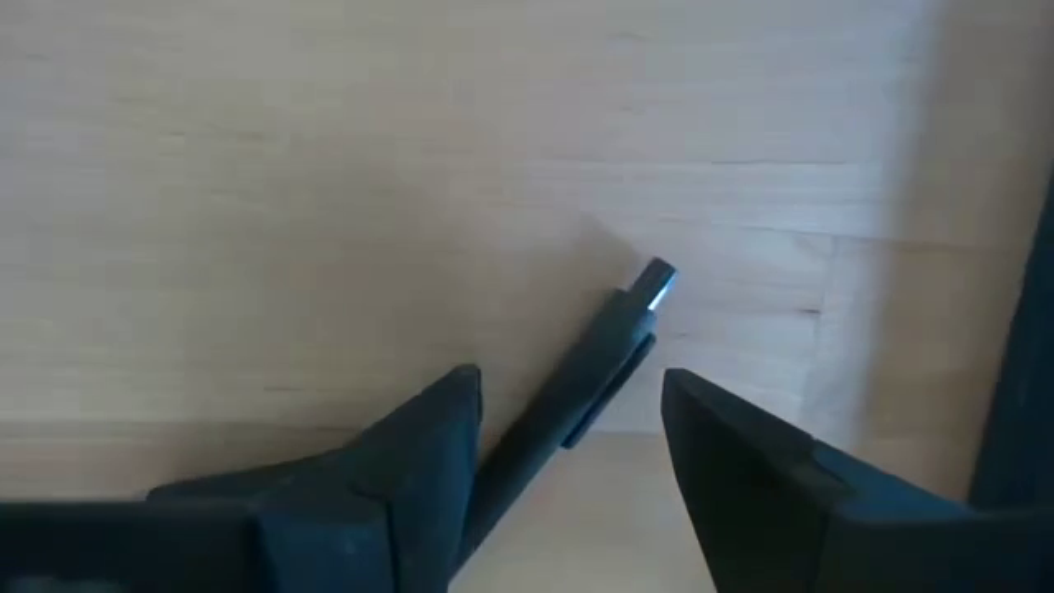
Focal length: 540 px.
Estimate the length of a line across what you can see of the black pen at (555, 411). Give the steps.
Physical size ≈ 1.2 cm
Opposite edges: (535, 395), (583, 433)
Apparent size = sqrt((583 - 535)^2 + (433 - 395)^2) = 61 px
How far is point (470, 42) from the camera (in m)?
0.083
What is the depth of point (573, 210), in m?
0.090
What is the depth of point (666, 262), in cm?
9.4
